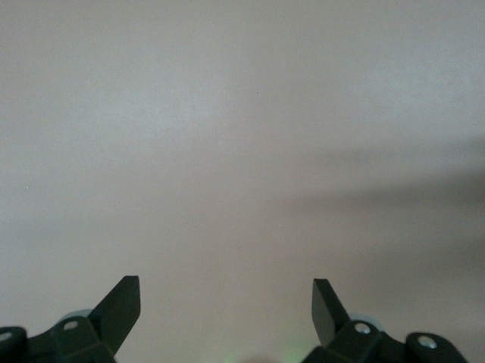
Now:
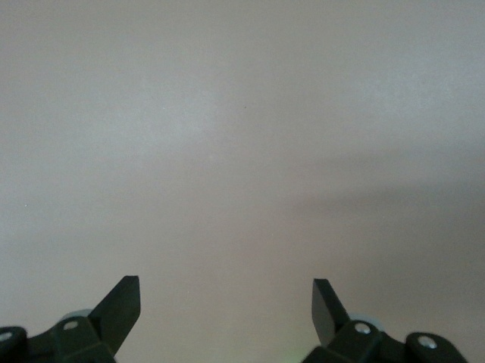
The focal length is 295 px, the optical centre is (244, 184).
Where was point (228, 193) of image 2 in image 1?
[236, 181]
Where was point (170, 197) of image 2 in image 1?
[176, 183]
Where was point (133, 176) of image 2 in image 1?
[139, 160]
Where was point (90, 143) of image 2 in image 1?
[95, 124]
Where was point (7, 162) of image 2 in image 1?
[9, 142]
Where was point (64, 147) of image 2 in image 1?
[68, 128]
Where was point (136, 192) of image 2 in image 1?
[141, 177]
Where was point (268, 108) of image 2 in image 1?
[281, 95]
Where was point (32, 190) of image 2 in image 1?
[34, 171]
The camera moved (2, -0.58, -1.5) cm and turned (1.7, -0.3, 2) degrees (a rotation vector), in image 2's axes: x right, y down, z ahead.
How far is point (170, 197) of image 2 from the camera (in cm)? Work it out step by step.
Same point in image 1: (176, 183)
Lens distortion: small
With the camera's turn undone = (176, 183) rotated by (-1.7, 0.3, -2) degrees = (178, 194)
Shift in x = 178 - 170 = 8 px, too small to triangulate
Estimated depth ~ 62.2 cm
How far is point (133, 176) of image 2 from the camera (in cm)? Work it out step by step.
Same point in image 1: (139, 160)
Lens distortion: small
With the camera's turn undone = (139, 160) rotated by (-1.7, 0.3, -2) degrees = (140, 172)
Shift in x = 140 - 133 = 7 px, too small to triangulate
Estimated depth ~ 61.9 cm
